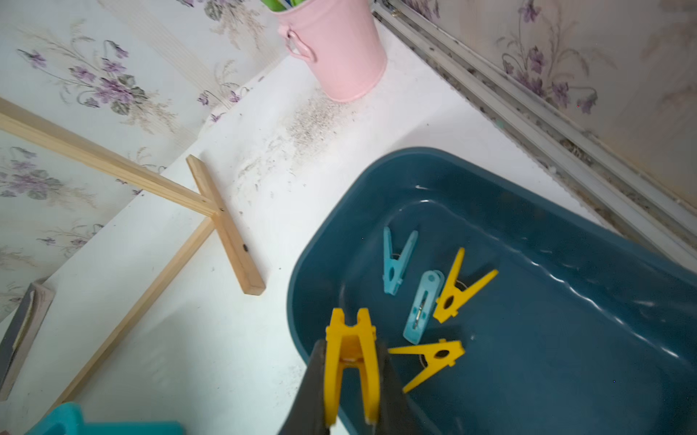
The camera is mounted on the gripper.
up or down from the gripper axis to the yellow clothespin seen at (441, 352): Down
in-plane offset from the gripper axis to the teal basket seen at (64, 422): Left 22 centimetres, down 12 centimetres
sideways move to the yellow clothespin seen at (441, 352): Right 7 centimetres
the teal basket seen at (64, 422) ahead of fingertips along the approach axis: 4 centimetres
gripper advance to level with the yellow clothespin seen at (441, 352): 6 centimetres
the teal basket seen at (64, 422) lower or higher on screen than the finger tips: Lower
